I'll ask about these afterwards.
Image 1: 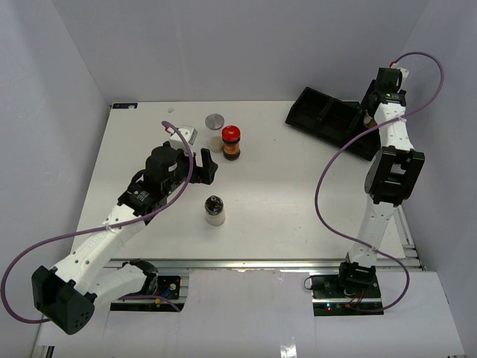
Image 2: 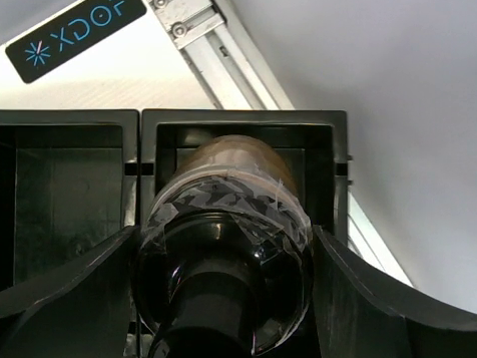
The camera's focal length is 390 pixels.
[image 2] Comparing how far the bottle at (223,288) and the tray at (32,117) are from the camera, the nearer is the bottle.
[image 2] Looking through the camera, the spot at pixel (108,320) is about 11.0cm away.
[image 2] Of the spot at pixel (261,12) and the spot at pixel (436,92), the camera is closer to the spot at pixel (436,92).
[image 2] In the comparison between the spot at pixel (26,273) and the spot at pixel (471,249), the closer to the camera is the spot at pixel (471,249).
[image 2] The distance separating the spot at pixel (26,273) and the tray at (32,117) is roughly 13.0cm.
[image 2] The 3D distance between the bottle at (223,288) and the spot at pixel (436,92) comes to 13.1cm.
